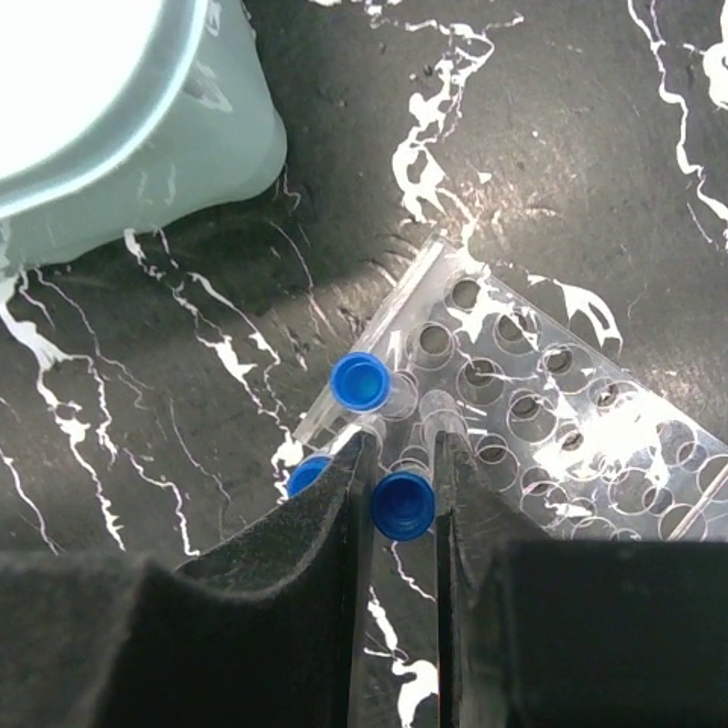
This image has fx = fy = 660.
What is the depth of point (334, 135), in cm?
22.5
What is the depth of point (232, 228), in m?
0.230
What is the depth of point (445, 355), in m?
0.229
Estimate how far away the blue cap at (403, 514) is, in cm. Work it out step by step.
True size ≈ 1.4 cm
Endpoints: (403, 472), (403, 540)
Size in pixels = 540 − 472 = 68 px
Distance = focal length × true size / size in pixels = 660 × 1.4 / 68 = 13.6 cm
